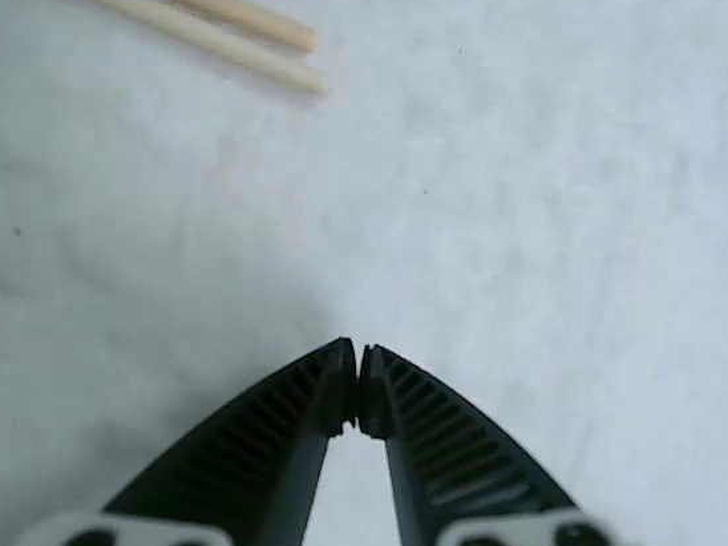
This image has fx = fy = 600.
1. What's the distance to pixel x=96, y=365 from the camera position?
0.146 m
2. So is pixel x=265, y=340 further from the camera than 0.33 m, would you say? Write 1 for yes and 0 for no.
0
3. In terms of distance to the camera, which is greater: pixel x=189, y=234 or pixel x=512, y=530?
Pixel x=189, y=234
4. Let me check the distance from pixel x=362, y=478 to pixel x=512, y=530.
0.082 m
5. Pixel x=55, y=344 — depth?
0.144 m
